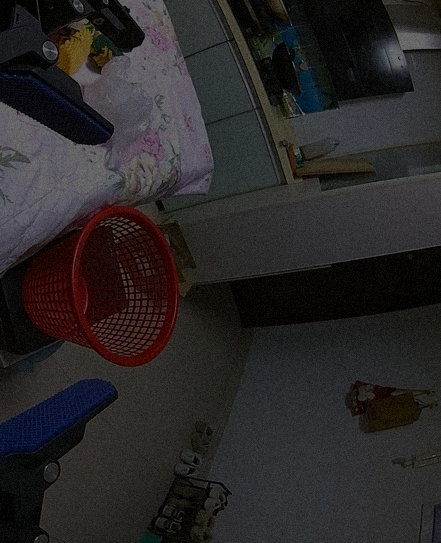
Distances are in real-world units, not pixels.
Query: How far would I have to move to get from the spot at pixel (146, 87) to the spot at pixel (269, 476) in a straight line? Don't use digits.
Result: Six feet
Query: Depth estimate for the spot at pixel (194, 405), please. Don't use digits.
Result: Six feet
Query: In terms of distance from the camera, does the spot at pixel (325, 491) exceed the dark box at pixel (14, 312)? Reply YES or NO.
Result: YES
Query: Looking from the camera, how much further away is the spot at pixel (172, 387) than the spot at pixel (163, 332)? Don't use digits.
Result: Four feet
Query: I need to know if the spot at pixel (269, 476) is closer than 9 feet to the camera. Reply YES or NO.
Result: YES
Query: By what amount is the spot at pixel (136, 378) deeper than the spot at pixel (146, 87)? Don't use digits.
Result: Three feet
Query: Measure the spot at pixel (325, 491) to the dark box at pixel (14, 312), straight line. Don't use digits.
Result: Six feet
